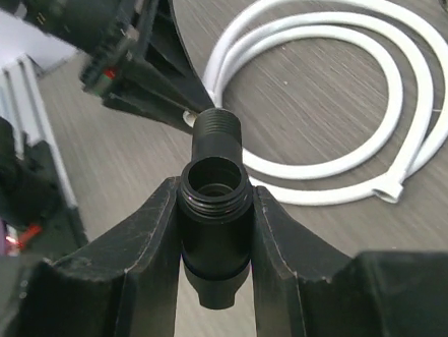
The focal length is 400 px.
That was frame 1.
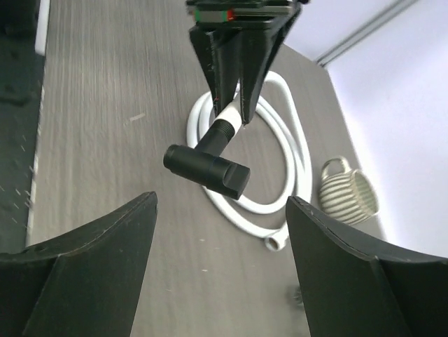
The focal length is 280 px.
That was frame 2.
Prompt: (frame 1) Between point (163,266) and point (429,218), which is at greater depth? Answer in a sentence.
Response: My answer is point (429,218).

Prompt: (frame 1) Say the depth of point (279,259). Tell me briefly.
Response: About 7.8 cm.

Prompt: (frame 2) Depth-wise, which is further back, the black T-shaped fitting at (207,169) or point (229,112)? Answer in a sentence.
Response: It's point (229,112).

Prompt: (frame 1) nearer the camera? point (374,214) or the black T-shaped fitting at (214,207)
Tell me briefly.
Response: Closer: the black T-shaped fitting at (214,207)

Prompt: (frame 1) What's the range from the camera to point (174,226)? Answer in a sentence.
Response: I'd say 11.3 cm.

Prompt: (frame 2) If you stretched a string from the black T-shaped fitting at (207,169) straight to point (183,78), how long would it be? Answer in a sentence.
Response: It's about 26.1 cm.

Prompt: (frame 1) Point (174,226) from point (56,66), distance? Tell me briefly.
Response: Approximately 67.1 cm.

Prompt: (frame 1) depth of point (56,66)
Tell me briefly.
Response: 68.9 cm from the camera.

